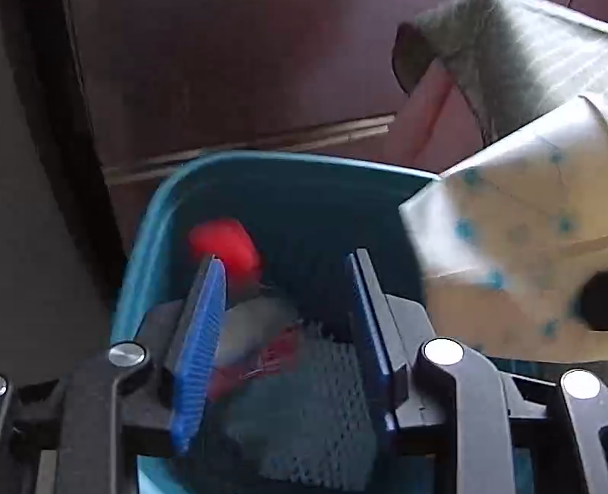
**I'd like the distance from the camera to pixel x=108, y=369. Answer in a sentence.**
The distance between the lens and pixel x=108, y=369 is 3.0 inches.

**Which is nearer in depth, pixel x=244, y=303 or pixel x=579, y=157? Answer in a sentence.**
Between pixel x=244, y=303 and pixel x=579, y=157, the one that comes first in depth is pixel x=579, y=157.

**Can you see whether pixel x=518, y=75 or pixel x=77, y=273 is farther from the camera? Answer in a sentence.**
Looking at pixel x=518, y=75 and pixel x=77, y=273, the one further back is pixel x=77, y=273.

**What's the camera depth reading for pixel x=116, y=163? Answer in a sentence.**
From the lens, pixel x=116, y=163 is about 21.2 inches away.

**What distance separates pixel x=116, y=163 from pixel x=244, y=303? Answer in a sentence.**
Going straight from pixel x=116, y=163 to pixel x=244, y=303 covers 12.4 inches.

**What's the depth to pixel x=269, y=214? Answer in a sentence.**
The depth of pixel x=269, y=214 is 11.2 inches.

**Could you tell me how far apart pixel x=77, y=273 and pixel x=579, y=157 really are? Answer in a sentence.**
The distance separating pixel x=77, y=273 and pixel x=579, y=157 is roughly 21.4 inches.

